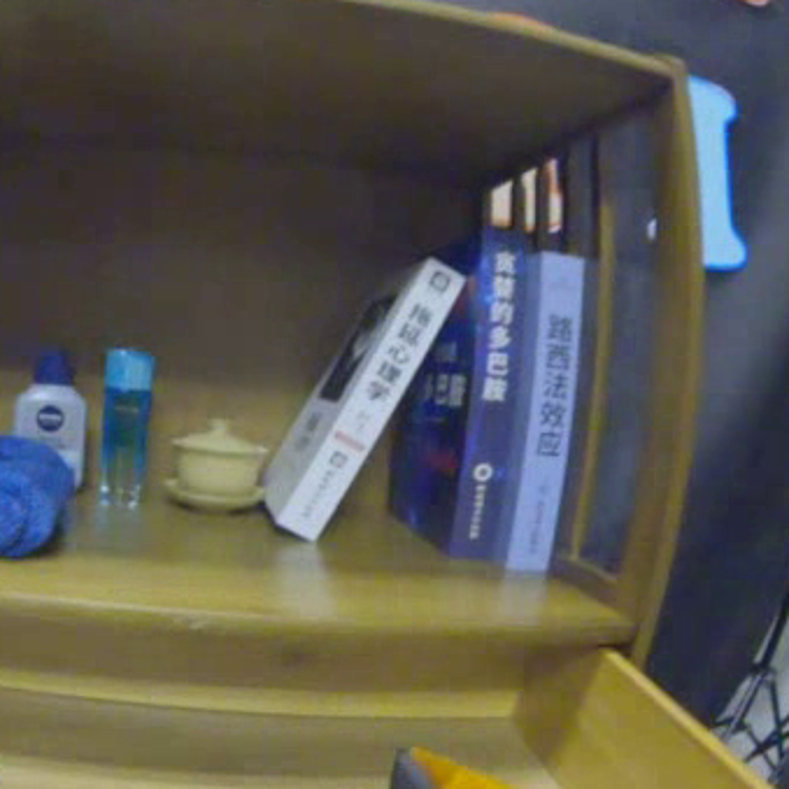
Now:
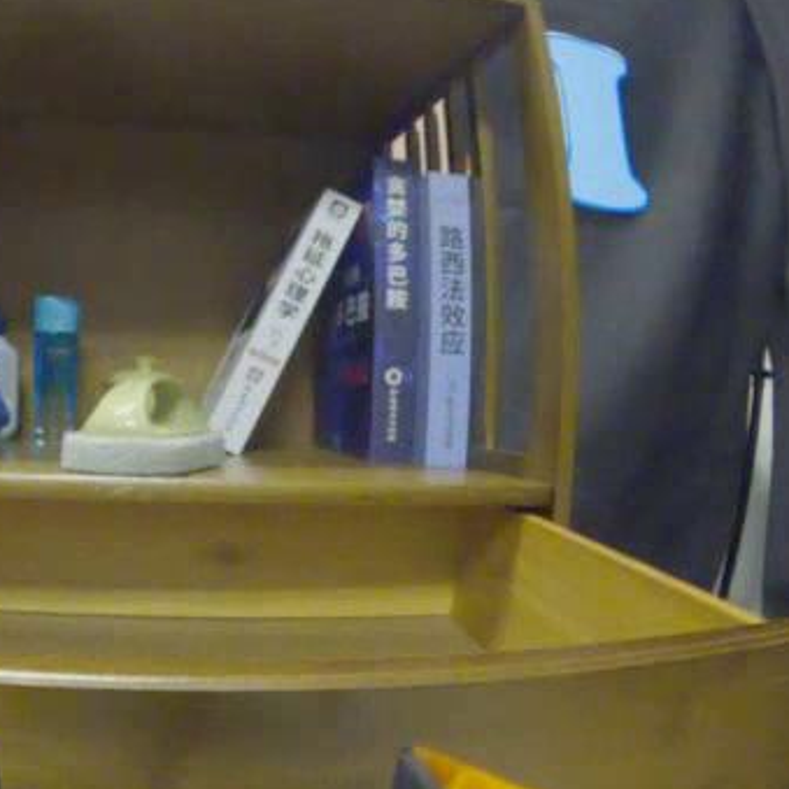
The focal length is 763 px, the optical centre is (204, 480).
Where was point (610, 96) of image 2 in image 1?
[718, 142]
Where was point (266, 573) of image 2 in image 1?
[332, 674]
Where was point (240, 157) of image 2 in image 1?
[330, 193]
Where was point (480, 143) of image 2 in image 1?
[600, 221]
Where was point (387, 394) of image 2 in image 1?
[474, 490]
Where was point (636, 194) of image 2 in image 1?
[735, 250]
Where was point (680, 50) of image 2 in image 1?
[787, 91]
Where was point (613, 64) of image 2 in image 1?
[722, 105]
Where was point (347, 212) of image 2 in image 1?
[449, 286]
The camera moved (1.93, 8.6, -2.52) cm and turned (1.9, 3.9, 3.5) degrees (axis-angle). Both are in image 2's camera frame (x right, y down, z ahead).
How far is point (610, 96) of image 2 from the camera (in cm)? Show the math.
In image 1: (718, 142)
Lens distortion: too large to triangulate
Depth by eye ~ 77.9 cm
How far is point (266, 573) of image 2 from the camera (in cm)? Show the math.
In image 1: (332, 674)
Lens distortion: too large to triangulate
Depth by eye ~ 50.7 cm
